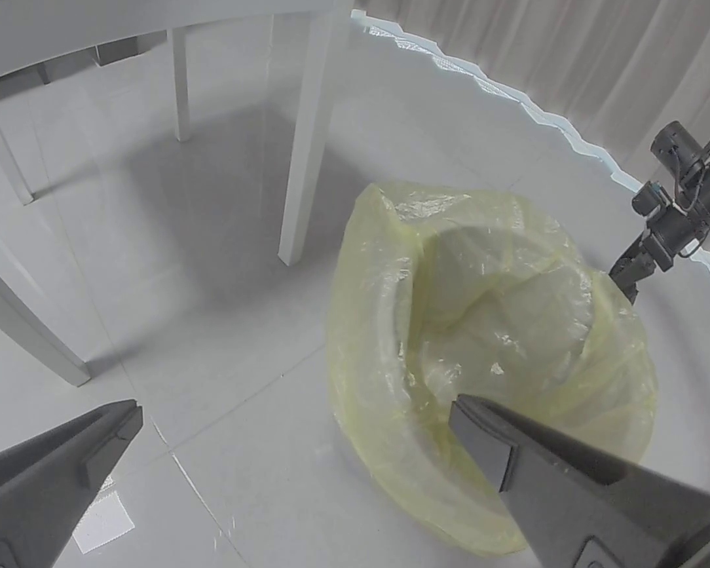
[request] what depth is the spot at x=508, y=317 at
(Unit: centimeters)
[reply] 34.2
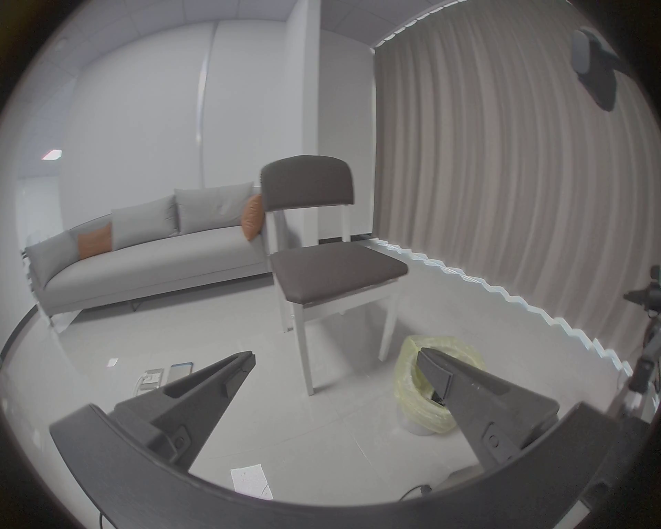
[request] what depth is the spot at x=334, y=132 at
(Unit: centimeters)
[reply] 179.0
